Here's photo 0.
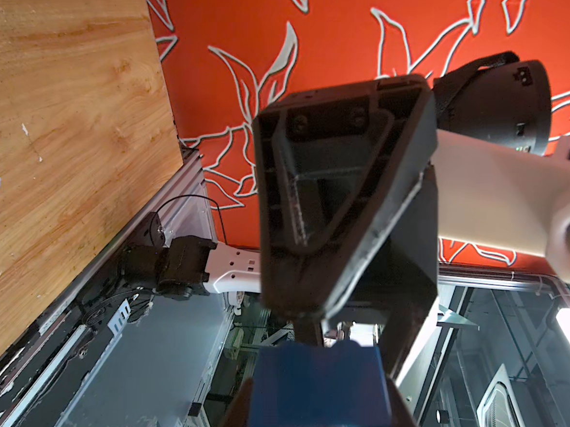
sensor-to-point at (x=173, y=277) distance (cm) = 52.0
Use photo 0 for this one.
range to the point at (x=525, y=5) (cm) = 51.1
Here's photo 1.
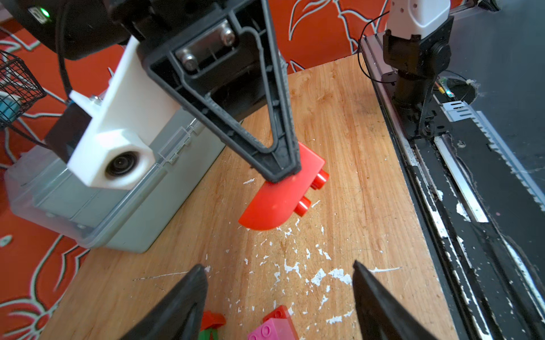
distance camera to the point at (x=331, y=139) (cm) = 40.6
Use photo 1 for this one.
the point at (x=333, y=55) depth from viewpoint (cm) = 63.5
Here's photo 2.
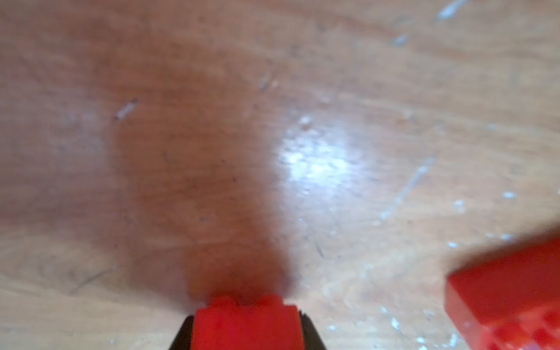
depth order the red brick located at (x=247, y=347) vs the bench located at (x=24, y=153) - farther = red brick
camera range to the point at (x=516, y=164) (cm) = 8.4
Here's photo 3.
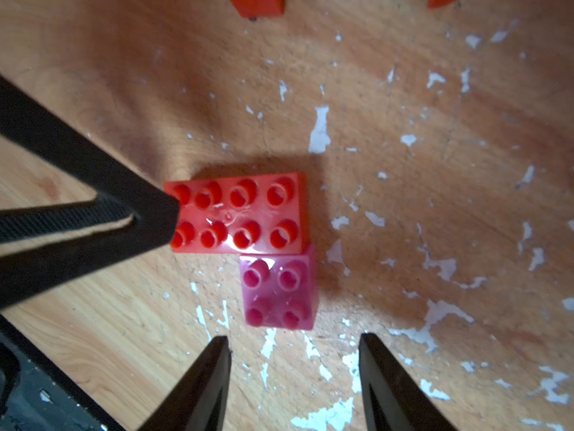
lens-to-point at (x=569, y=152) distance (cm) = 8.7
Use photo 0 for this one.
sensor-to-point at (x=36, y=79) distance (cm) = 38.5
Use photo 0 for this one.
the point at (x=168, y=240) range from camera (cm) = 67.4
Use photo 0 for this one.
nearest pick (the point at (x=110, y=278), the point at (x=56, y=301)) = point at (x=56, y=301)
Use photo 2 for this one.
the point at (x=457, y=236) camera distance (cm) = 10.0
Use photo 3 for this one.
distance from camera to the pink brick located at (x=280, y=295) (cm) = 10.4
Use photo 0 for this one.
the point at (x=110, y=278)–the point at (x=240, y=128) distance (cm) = 39.0
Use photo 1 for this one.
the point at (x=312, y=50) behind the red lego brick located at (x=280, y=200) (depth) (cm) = 52.9
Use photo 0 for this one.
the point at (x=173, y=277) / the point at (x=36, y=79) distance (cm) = 28.6
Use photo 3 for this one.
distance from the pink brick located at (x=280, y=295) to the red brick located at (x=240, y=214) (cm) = 3.6
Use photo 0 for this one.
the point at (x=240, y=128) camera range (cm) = 74.5
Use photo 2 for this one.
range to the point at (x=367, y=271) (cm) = 10.2
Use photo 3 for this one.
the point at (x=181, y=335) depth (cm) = 15.2
